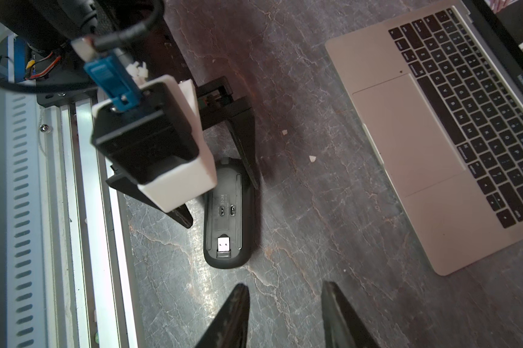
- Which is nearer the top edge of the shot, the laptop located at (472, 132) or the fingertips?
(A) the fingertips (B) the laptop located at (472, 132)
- B
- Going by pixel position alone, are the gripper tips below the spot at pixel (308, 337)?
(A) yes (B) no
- B
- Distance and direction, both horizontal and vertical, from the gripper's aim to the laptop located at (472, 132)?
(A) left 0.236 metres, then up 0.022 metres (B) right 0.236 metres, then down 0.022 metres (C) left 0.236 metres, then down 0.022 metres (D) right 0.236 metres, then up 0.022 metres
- D
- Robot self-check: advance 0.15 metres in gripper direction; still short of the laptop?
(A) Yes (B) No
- A
